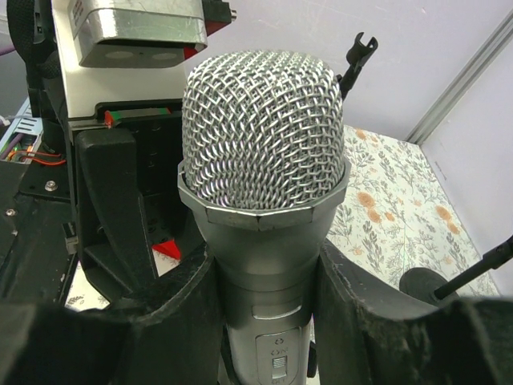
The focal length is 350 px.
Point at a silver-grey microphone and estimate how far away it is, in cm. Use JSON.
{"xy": [265, 164], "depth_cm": 8.6}
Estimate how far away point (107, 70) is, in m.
0.152
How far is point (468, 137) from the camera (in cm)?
78.9
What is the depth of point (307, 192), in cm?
9.0
